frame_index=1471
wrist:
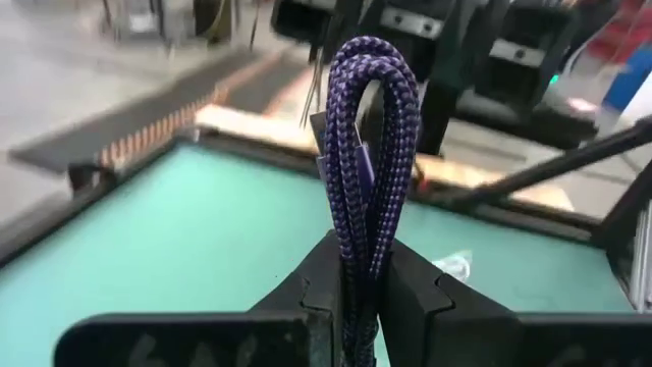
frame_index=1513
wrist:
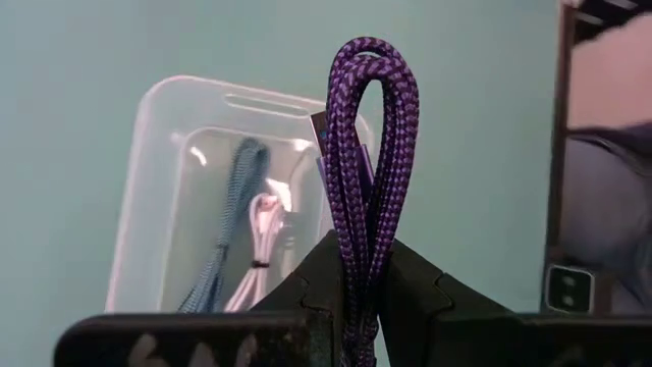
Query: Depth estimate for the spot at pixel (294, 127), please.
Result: 26.9 centimeters from the camera.
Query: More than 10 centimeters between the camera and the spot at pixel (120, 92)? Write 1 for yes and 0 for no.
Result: 1
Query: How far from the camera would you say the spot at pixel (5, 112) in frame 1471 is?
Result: Estimated at 253.3 centimeters.
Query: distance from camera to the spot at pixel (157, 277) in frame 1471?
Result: Close to 38.7 centimeters.
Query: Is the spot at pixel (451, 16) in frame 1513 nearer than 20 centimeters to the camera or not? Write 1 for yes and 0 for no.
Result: 0
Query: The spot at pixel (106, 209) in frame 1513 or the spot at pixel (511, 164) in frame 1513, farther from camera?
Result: The spot at pixel (511, 164) in frame 1513.
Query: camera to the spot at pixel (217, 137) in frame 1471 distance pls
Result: 65.5 centimeters from the camera.
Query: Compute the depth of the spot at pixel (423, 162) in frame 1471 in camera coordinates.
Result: Estimated at 63.4 centimeters.
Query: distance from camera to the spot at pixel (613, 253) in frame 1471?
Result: About 49.3 centimeters.
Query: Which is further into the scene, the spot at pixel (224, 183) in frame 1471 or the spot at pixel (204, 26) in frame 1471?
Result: The spot at pixel (204, 26) in frame 1471 is more distant.
